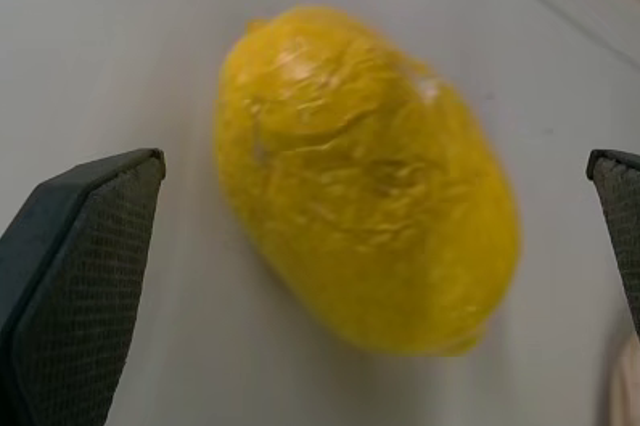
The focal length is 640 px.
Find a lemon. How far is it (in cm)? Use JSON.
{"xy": [365, 182], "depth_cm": 11.9}
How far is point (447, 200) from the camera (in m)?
0.121
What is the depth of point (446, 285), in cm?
12.0
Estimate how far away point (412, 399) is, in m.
0.148
